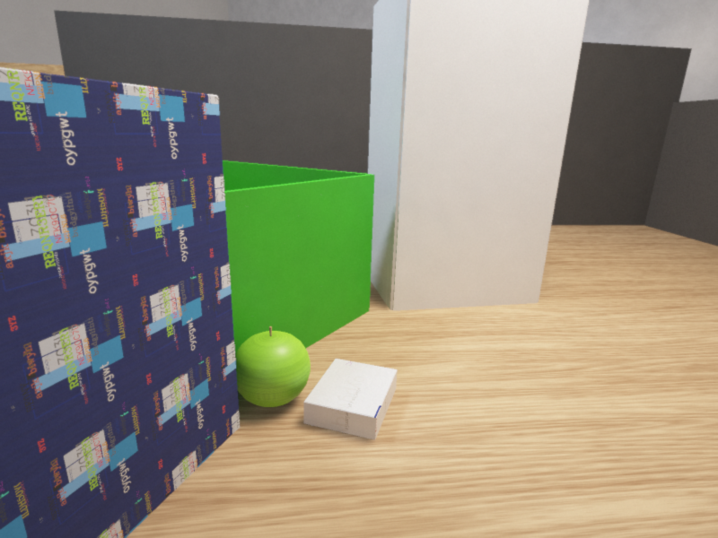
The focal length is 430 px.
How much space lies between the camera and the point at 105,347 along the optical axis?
0.882ft

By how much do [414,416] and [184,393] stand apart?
9.01 inches

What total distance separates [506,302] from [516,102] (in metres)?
0.325

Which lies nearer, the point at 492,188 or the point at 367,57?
the point at 492,188

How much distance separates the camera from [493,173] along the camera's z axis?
672mm

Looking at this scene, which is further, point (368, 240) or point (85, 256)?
point (368, 240)

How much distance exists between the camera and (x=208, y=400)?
1.218ft

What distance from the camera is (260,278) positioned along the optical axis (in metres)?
0.483

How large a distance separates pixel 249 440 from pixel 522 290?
0.531 m

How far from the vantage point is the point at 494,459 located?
0.391m

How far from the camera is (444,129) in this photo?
636mm

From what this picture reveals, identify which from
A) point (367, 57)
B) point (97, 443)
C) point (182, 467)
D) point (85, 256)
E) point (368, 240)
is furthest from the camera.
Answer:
point (367, 57)

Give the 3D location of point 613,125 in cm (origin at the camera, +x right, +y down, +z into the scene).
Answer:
(80.3, -45.4, 136.1)

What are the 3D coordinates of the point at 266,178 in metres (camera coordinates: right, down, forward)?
(-0.162, -0.158, 0.755)

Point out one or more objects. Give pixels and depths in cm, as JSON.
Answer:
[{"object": "box", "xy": [351, 398], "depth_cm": 43.0}]

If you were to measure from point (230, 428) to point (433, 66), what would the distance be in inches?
20.83

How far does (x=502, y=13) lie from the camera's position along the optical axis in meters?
0.602

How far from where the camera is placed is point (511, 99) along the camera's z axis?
2.105 feet
